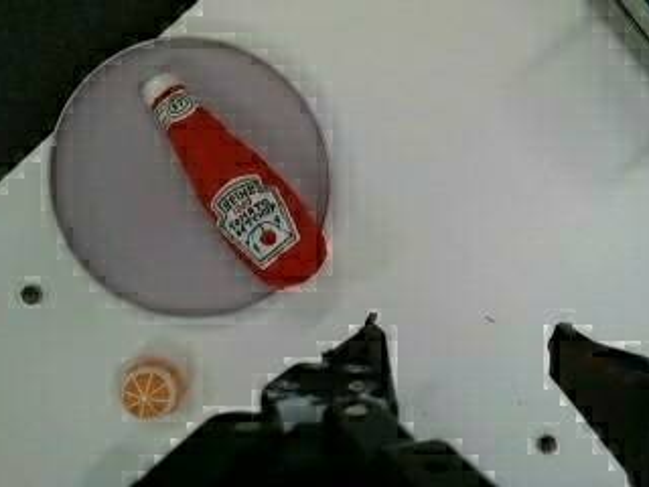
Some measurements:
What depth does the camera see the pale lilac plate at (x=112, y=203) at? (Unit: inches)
The pale lilac plate at (x=112, y=203) sits about 21.8 in away.

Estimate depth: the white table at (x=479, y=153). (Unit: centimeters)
The depth is 56.1 cm.

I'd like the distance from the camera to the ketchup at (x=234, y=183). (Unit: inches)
Somewhere near 20.1 in.

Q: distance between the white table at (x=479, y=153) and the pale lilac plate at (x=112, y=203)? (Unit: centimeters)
roughly 32.8 cm

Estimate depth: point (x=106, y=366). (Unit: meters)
Its depth is about 0.566 m.

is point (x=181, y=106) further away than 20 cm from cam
Yes.

